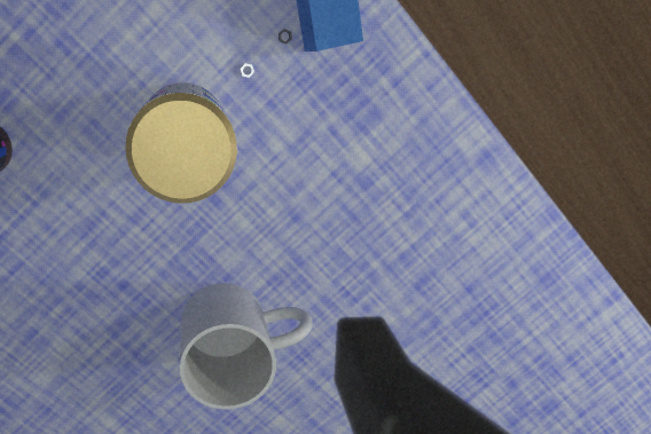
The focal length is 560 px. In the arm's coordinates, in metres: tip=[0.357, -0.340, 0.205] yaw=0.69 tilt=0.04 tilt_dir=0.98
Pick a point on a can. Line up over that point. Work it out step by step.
Can: at (181, 144)
Spot straight below the gripper: (183, 147)
Error right in the image ~ -0.002 m
Error up in the image ~ 0.001 m
Image right, in the arm's axes = (cos(yaw), sin(yaw)) = (cos(0.69), sin(0.69)) = (0.771, 0.637)
Image up, in the arm's axes = (-sin(yaw), cos(yaw)) = (-0.637, 0.771)
Move = error right * image right + error up * image up = -0.002 * (0.771, 0.637) + 0.001 * (-0.637, 0.771) = (-0.002, -0.001) m
New position = tip + move = (0.357, -0.340) + (-0.002, -0.001) = (0.355, -0.341) m
Length of the move = sqrt((-0.002)**2 + (-0.001)**2) = 0.002 m
Lined up already (within 0.02 m)? 0.002 < 0.02, so yes
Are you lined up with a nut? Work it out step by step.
Nut: at (250, 72)
Spot straight below the gripper: (183, 147)
Error right in the image ~ 0.052 m
Error up in the image ~ 0.038 m
Image right, in the arm's axes = (cos(yaw), sin(yaw)) = (cos(0.69), sin(0.69)) = (0.771, 0.637)
Image up, in the arm's axes = (-sin(yaw), cos(yaw)) = (-0.637, 0.771)
Move = error right * image right + error up * image up = 0.052 * (0.771, 0.637) + 0.038 * (-0.637, 0.771) = (0.016, 0.062) m
New position = tip + move = (0.357, -0.340) + (0.016, 0.062) = (0.373, -0.278) m
Length of the move = sqrt(0.016**2 + 0.062**2) = 0.064 m
Lined up (within 0.02 m)? 0.064 >= 0.02, so no
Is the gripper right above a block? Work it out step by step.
Block: at (327, 1)
Spot straight below the gripper: (183, 147)
Error right in the image ~ 0.100 m
Error up in the image ~ 0.086 m
Image right, in the arm's axes = (cos(yaw), sin(yaw)) = (cos(0.69), sin(0.69)) = (0.771, 0.637)
Image up, in the arm's axes = (-sin(yaw), cos(yaw)) = (-0.637, 0.771)
Move = error right * image right + error up * image up = 0.100 * (0.771, 0.637) + 0.086 * (-0.637, 0.771) = (0.022, 0.130) m
New position = tip + move = (0.357, -0.340) + (0.022, 0.130) = (0.379, -0.210) m
Length of the move = sqrt(0.022**2 + 0.130**2) = 0.132 m
Lined up (within 0.02 m)? 0.132 >= 0.02, so no
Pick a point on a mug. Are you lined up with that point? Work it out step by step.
Mug: at (232, 353)
Spot straight below the gripper: (183, 147)
Error right in the image ~ 0.034 m
Error up in the image ~ -0.206 m
Image right, in the arm's axes = (cos(yaw), sin(yaw)) = (cos(0.69), sin(0.69)) = (0.771, 0.637)
Image up, in the arm's axes = (-sin(yaw), cos(yaw)) = (-0.637, 0.771)
Move = error right * image right + error up * image up = 0.034 * (0.771, 0.637) + (-0.206) * (-0.637, 0.771) = (0.157, -0.137) m
New position = tip + move = (0.357, -0.340) + (0.157, -0.137) = (0.514, -0.477) m
Length of the move = sqrt(0.157**2 + (-0.137)**2) = 0.208 m
Lined up (within 0.02 m)? 0.208 >= 0.02, so no
